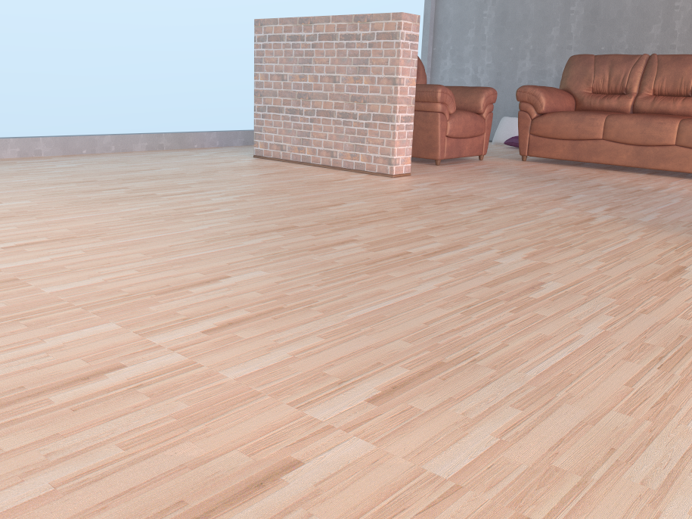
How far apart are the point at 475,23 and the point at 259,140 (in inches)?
152

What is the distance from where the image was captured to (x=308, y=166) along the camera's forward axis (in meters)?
4.97

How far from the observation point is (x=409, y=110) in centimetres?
454

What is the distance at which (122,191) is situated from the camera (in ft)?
11.8

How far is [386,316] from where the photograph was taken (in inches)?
70.7

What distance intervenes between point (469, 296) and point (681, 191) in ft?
10.2

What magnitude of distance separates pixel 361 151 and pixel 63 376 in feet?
11.6

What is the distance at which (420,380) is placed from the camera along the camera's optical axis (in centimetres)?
141

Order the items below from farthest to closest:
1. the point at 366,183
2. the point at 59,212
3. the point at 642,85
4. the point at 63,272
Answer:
the point at 642,85
the point at 366,183
the point at 59,212
the point at 63,272

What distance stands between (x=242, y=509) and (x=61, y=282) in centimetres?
126

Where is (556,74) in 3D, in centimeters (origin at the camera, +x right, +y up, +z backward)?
(232, 204, -740)

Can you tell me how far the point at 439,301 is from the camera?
1.94 meters

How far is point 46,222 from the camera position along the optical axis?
278cm

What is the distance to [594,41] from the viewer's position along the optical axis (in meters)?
7.08

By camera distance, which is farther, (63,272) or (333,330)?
(63,272)

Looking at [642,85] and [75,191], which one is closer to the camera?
[75,191]

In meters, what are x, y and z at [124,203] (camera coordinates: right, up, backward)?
(-1.07, 0.27, -3.26)

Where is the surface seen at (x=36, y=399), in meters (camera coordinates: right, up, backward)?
(-0.58, -0.26, -1.26)

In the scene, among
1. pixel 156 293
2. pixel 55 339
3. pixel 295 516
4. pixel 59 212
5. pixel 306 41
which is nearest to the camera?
pixel 295 516

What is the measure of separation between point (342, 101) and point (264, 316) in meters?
3.23

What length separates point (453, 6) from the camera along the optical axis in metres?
8.08

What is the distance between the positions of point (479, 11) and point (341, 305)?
6899 mm

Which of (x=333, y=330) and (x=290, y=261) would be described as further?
(x=290, y=261)
